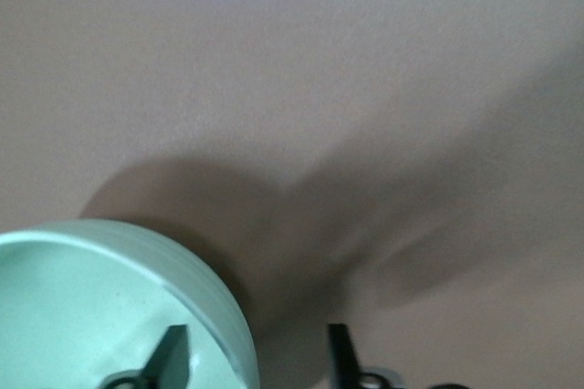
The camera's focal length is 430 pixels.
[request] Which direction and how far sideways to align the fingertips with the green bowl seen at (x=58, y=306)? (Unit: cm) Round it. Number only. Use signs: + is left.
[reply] 9
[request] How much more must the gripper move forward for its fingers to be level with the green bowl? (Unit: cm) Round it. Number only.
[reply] 2
